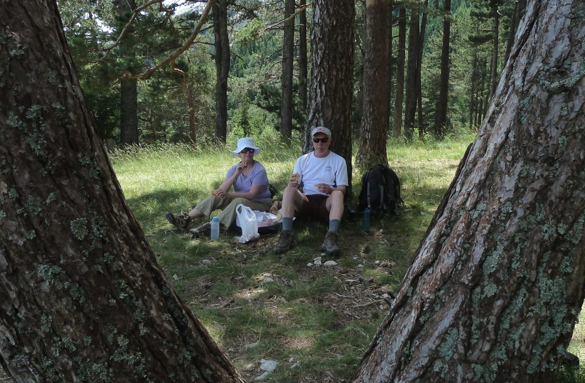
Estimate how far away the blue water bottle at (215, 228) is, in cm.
535.9
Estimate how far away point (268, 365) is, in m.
2.793
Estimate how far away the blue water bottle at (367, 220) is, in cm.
526.6
